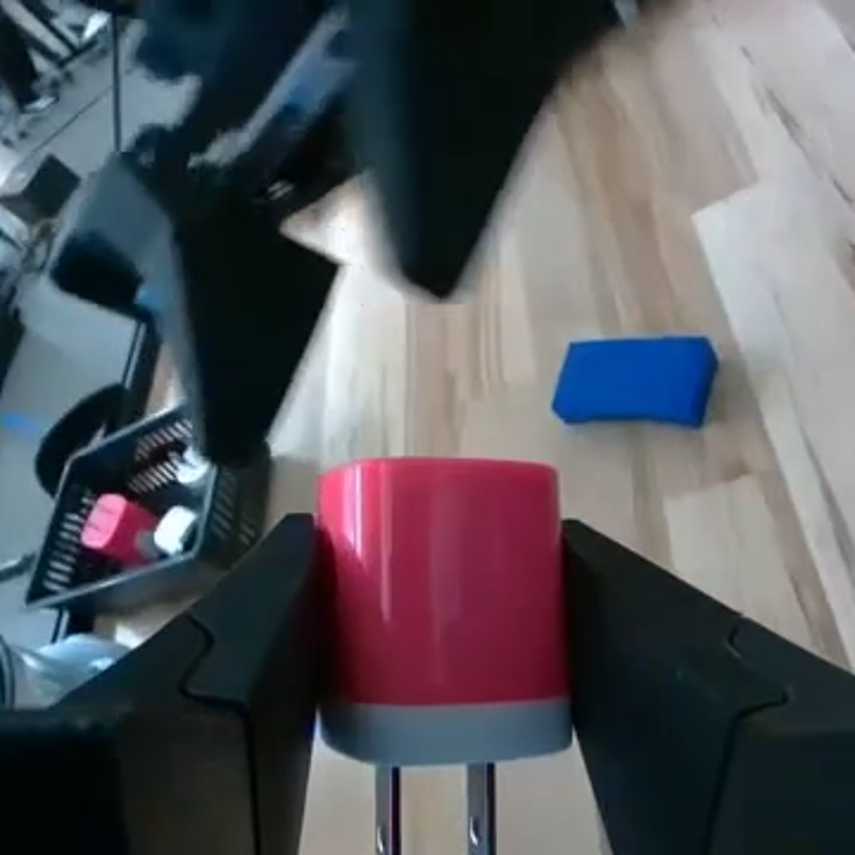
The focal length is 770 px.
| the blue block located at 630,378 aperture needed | 34 mm. |
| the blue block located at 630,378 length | 61 mm. |
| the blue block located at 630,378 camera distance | 317 mm. |
